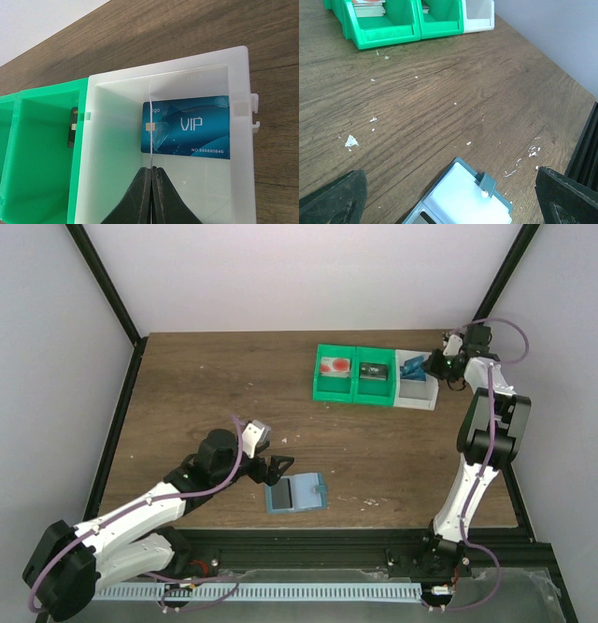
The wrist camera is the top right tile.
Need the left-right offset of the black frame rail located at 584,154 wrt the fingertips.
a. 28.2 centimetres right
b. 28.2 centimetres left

a. 28.2 centimetres right

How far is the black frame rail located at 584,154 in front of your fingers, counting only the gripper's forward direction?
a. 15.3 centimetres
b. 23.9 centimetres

b. 23.9 centimetres

